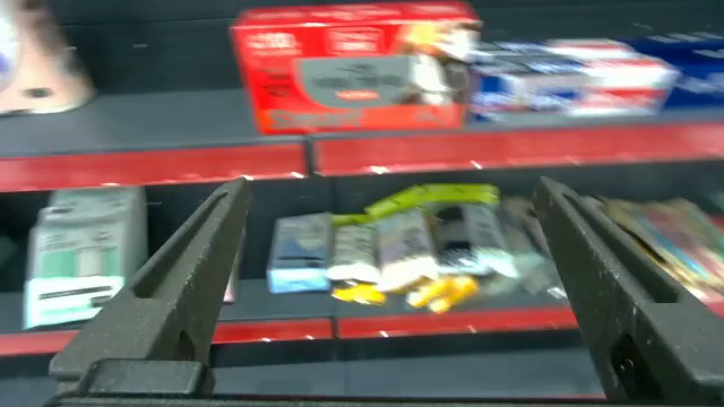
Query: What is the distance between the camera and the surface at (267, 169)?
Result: about 43.1 cm
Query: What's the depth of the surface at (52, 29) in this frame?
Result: about 46.8 cm
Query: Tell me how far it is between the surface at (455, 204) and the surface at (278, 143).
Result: about 47.5 cm
